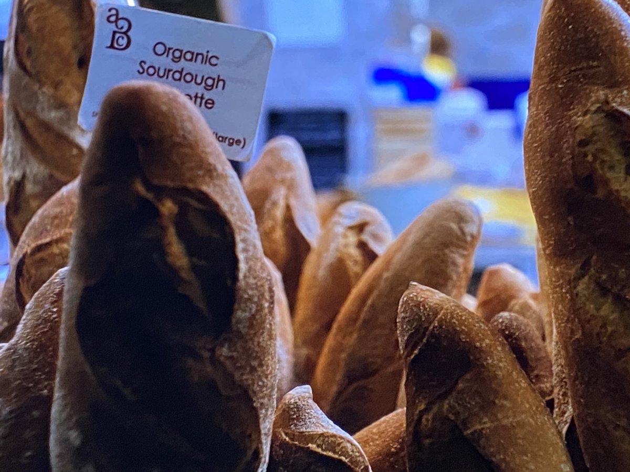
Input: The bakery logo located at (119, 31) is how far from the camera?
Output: 53.2 centimetres.
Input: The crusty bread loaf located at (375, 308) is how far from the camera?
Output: 58.3 centimetres.
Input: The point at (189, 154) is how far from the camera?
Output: 43.7 centimetres.
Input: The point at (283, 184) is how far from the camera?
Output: 70.1 centimetres.
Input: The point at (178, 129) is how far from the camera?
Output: 43.5 centimetres.
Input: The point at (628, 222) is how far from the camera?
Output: 46.0 centimetres.
